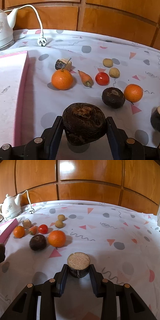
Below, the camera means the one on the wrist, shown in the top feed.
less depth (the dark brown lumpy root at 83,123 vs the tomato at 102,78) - the dark brown lumpy root
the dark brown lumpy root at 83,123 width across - 1.7 inches
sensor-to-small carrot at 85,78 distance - 8.9 inches
